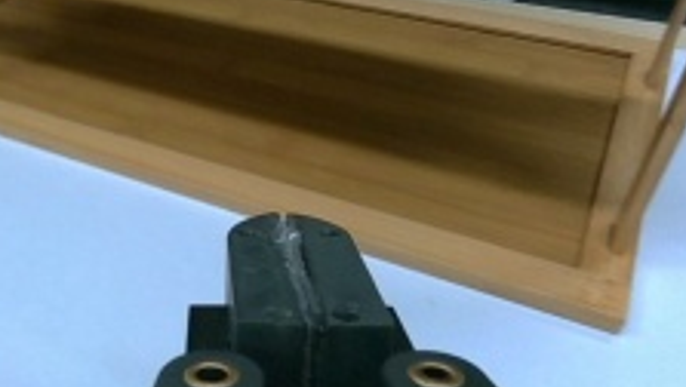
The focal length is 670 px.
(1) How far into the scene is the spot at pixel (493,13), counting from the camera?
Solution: Roughly 461 millimeters
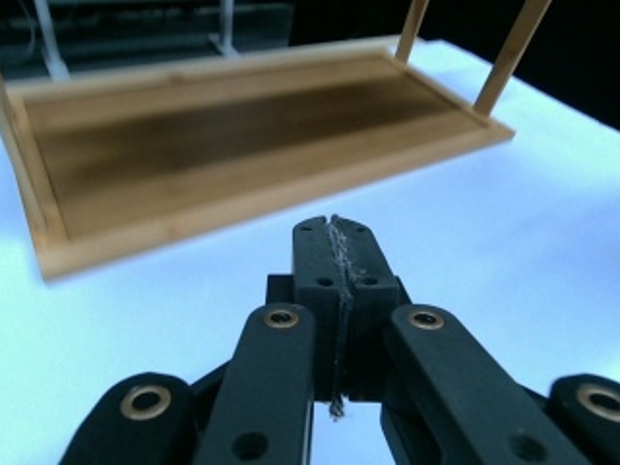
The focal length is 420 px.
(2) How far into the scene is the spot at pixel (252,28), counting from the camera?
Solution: Roughly 2316 millimeters
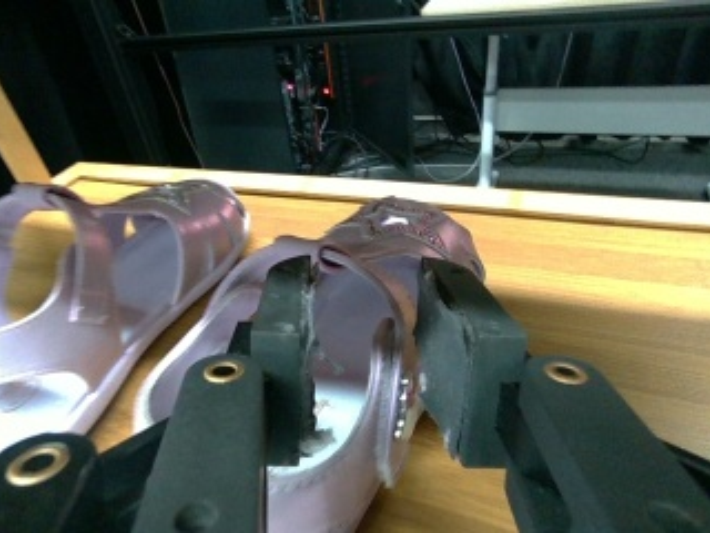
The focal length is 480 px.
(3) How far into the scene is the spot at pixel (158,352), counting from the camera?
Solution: Roughly 205 millimeters
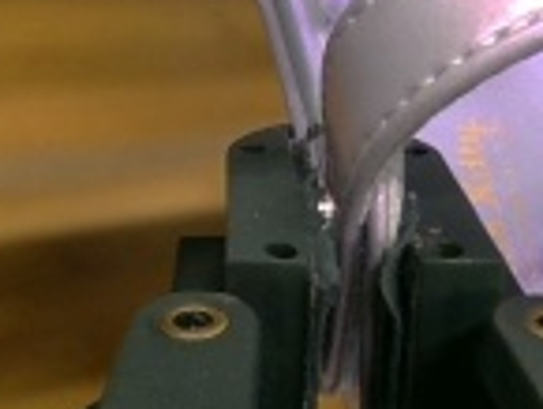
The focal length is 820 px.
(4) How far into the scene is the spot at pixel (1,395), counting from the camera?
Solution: Roughly 334 millimeters
